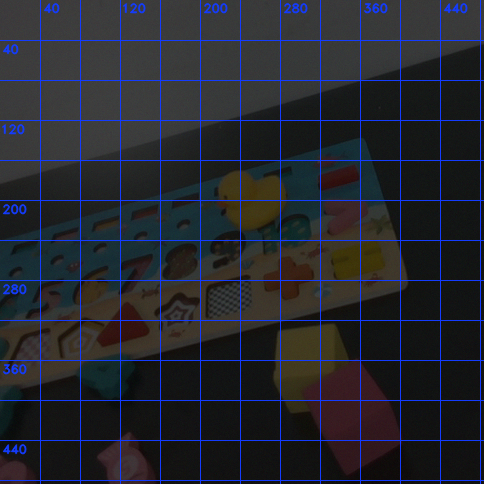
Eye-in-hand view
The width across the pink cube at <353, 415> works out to 0.034 m.
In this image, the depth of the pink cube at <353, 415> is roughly 0.290 m.
